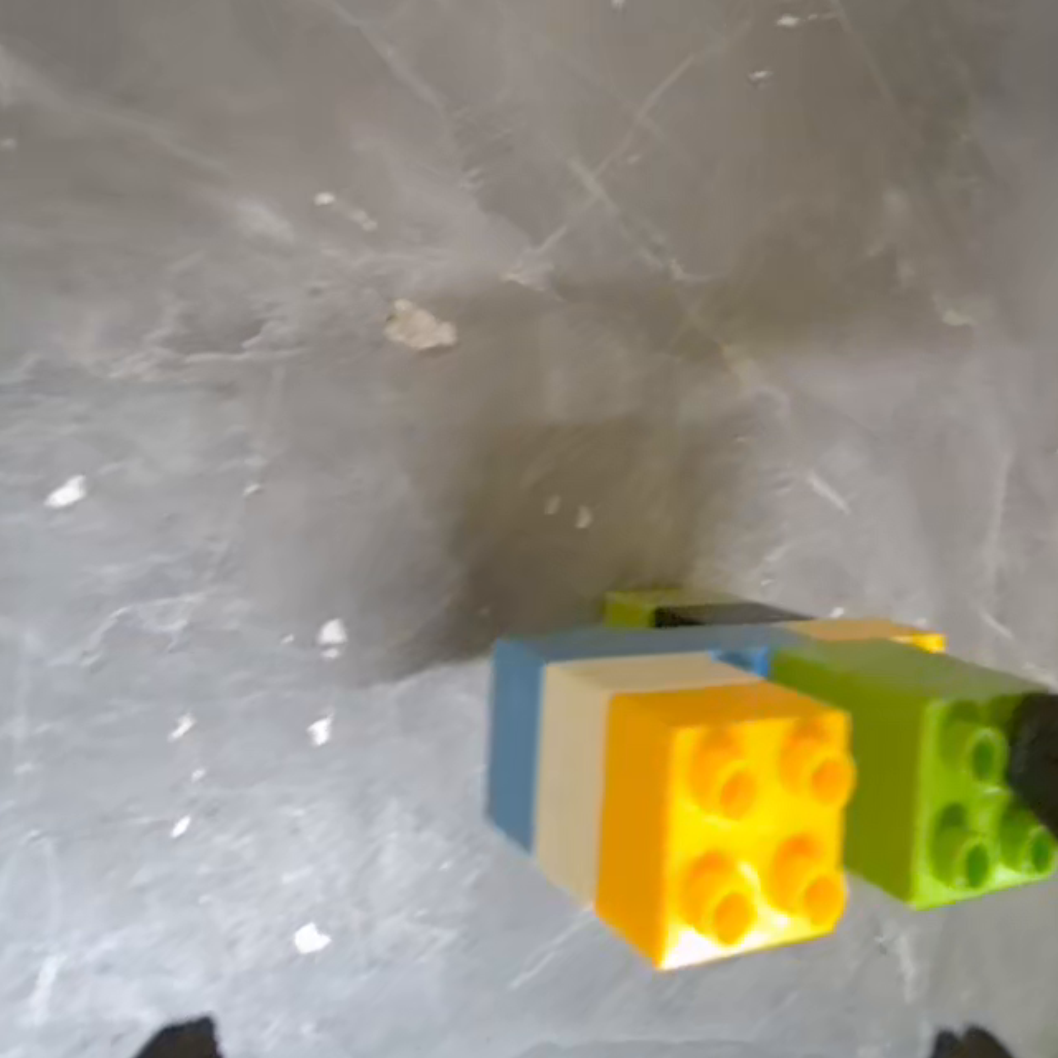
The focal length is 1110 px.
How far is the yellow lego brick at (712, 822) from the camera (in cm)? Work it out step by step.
Physical span ≈ 3.7 cm
Opposite edges: (601, 816), (840, 830)
Span in the image = √((840 − 601)² + (830 − 816)²) = 239 px
Distance = focal length × physical span / span in the image = 1110 × 3.7 / 239 = 17.2 cm
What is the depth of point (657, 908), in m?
0.160
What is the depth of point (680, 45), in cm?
25.7
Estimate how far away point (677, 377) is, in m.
0.265
